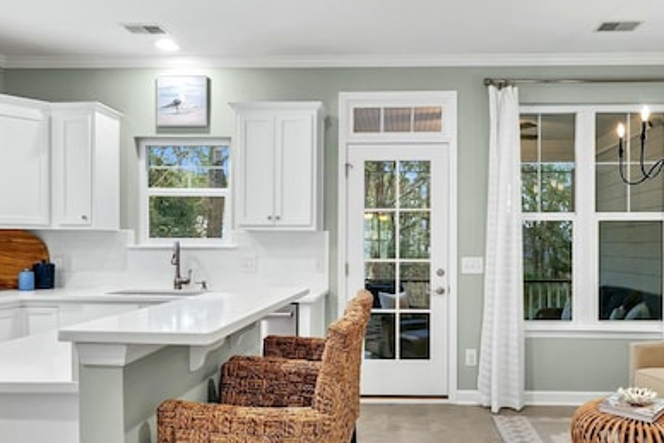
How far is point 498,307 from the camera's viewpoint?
4109mm

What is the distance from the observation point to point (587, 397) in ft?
13.7

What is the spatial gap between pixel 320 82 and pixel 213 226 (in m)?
1.42

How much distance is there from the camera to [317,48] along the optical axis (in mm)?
4331

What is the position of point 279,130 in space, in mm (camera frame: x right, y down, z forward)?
(-372, -658, 4262)

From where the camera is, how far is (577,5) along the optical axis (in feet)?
11.2

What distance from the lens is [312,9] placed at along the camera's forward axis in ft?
11.9

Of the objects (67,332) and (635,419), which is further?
(635,419)

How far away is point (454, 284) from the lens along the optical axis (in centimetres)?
434

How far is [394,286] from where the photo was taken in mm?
4421

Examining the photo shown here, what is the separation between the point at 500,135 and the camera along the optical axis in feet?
14.0

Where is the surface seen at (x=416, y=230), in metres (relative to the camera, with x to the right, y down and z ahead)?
(0.67, 0.07, 4.43)

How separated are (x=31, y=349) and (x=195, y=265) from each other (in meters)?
2.68

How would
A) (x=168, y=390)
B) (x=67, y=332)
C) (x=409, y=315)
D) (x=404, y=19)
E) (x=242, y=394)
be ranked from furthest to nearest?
1. (x=409, y=315)
2. (x=404, y=19)
3. (x=242, y=394)
4. (x=168, y=390)
5. (x=67, y=332)

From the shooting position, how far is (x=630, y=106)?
14.0 ft

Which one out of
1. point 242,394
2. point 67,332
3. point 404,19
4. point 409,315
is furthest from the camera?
point 409,315

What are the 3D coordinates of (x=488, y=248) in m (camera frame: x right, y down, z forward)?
(1.19, 0.21, 4.21)

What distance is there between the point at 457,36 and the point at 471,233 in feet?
4.72

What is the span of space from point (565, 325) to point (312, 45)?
9.40ft

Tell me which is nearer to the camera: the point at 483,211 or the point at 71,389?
the point at 71,389

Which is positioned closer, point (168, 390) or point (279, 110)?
point (168, 390)

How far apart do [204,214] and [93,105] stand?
1.10m

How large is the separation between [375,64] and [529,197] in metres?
1.59
